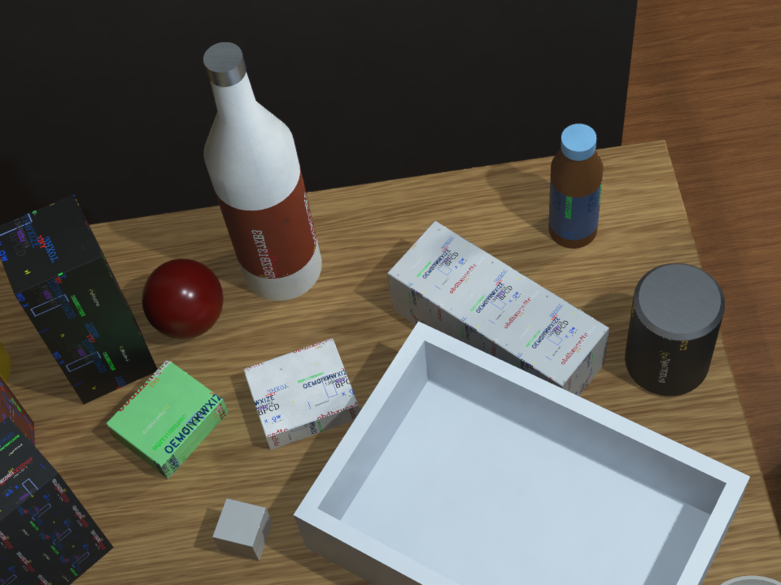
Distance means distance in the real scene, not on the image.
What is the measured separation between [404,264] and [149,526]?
31.7 centimetres

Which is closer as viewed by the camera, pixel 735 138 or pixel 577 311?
pixel 577 311

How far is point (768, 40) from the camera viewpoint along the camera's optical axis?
2.515m

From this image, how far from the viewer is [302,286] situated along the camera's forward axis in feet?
4.073

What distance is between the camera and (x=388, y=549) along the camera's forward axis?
1.038m

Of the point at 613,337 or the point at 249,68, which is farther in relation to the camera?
the point at 249,68

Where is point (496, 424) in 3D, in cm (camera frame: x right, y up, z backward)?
(9.3, -11.5, -116.4)

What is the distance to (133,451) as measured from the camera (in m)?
1.174

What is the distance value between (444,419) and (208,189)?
53.8cm

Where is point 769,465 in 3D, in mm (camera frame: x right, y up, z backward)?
(591, -271, -2079)

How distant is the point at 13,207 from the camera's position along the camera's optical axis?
5.121 feet

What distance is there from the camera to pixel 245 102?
1.042 m

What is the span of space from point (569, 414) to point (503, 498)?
0.096 metres

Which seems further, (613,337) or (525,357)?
(613,337)

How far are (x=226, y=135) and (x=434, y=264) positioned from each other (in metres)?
0.227

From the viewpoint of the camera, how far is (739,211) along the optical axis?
2324 millimetres

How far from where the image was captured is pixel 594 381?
118.1 cm
